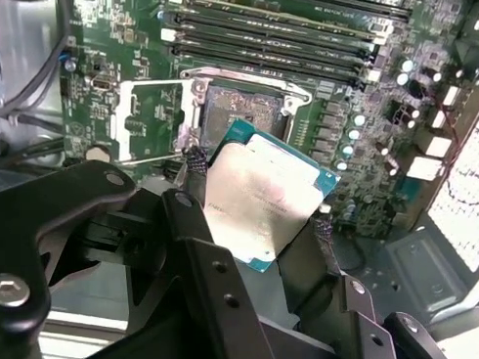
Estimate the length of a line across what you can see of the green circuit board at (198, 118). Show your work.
True size ≈ 26.6 cm
Edge pixels: (64, 118), (394, 118)
Size in pixels = 394 - 64 = 330 px
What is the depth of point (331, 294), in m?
0.12
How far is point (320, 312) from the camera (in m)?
0.12
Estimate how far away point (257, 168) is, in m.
0.14
